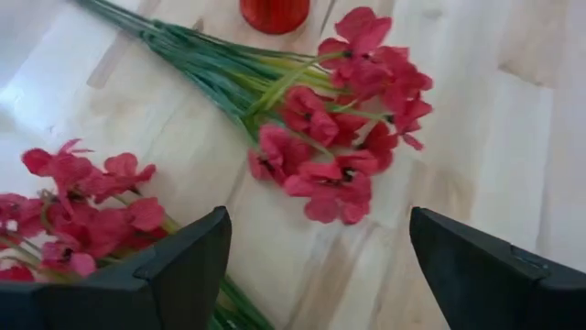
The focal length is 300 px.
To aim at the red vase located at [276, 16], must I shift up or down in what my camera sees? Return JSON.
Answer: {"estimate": "up"}
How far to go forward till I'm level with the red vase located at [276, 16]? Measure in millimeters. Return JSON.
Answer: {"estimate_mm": 126}
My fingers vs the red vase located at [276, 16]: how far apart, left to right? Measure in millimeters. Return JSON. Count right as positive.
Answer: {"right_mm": -24}
